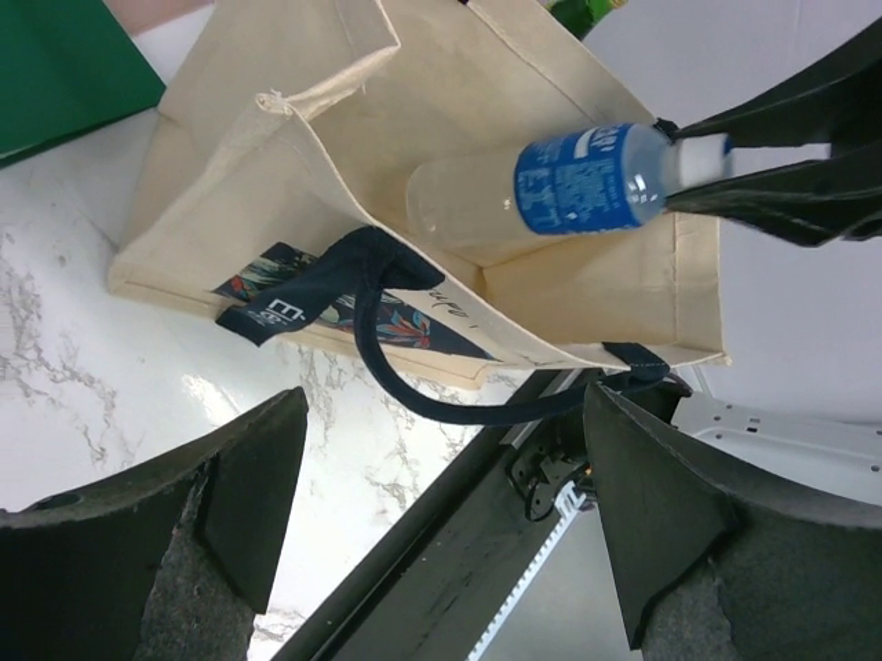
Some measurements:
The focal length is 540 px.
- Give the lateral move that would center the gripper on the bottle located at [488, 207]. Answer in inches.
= 1.1 to the right
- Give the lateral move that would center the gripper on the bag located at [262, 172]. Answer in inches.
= 2.8 to the left
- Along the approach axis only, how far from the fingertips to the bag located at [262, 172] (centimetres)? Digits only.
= 10.5
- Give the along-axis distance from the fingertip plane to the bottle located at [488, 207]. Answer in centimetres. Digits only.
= 20.5
